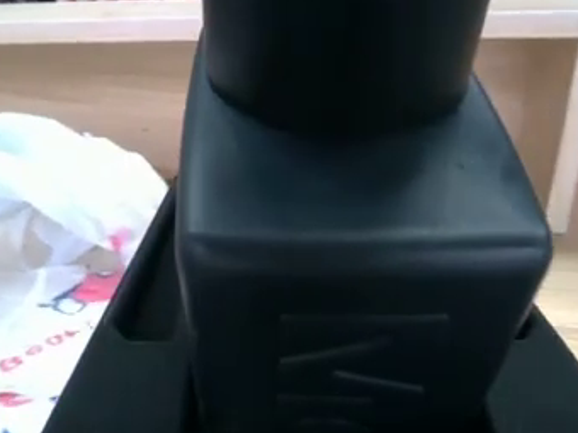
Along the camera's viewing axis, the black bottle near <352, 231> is 0.054 metres out.
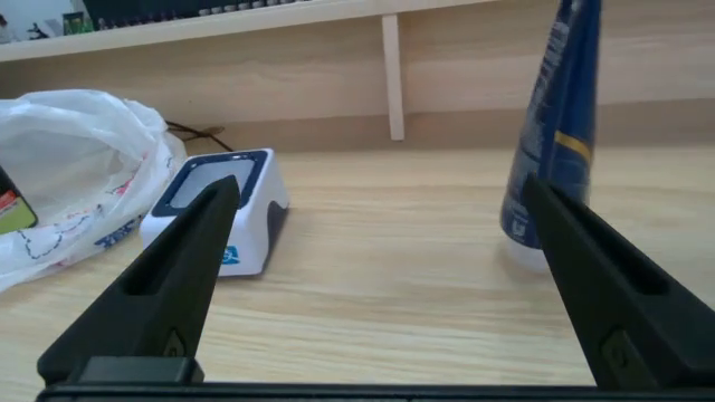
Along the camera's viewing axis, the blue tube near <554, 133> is 0.200 metres out.
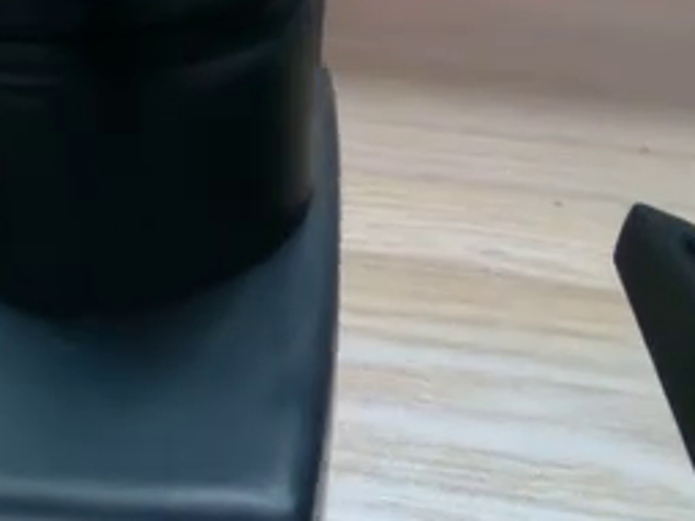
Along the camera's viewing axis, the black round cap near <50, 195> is 0.055 metres out.
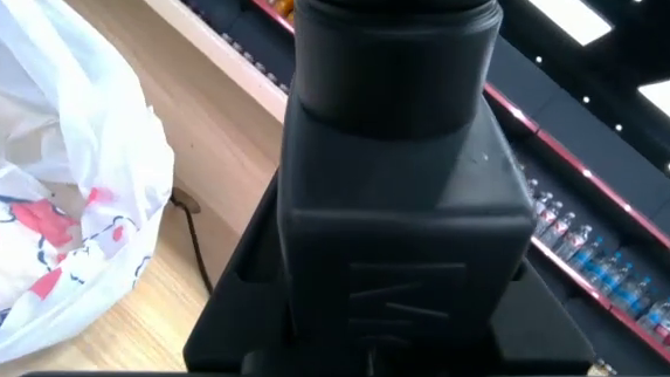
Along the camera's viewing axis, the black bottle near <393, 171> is 0.060 metres out.
